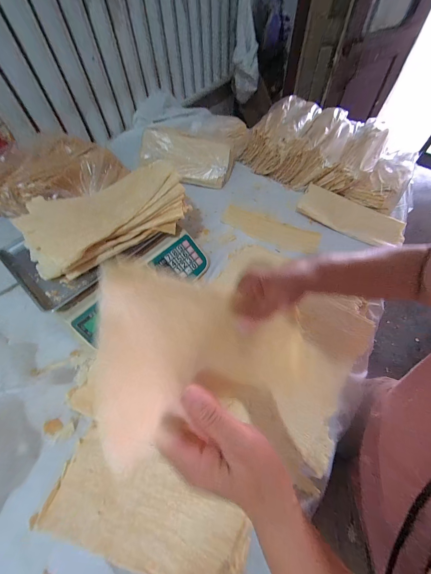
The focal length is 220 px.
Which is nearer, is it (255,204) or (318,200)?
(318,200)

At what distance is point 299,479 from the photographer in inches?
12.85

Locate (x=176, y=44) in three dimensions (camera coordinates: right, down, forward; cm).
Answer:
(-17.2, -109.0, 100.9)

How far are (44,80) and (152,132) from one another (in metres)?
0.368

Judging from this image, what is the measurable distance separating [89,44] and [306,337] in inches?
44.69

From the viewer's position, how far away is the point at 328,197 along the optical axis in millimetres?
660

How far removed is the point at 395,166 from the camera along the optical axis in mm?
642

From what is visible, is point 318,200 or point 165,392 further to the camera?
point 318,200

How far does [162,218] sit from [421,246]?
432 mm

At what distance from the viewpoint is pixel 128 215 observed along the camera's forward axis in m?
0.447

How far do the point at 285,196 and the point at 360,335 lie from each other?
491 mm

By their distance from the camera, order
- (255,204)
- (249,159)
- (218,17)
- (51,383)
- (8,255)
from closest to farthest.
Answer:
(51,383)
(8,255)
(255,204)
(249,159)
(218,17)

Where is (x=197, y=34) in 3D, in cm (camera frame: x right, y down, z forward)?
(-8.1, -116.3, 103.2)

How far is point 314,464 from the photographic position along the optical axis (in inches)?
13.15

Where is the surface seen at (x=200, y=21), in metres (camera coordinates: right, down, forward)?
(-0.064, -1.182, 0.997)

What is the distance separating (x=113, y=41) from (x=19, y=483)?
49.62 inches

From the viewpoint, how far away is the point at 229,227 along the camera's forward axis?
64.7 centimetres

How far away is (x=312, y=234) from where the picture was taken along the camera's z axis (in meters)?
0.623

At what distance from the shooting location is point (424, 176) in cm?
164.6

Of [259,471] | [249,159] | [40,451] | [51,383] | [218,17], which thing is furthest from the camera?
[218,17]

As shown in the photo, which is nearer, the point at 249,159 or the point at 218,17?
the point at 249,159

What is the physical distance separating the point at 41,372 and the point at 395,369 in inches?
49.81

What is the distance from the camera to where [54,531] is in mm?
311
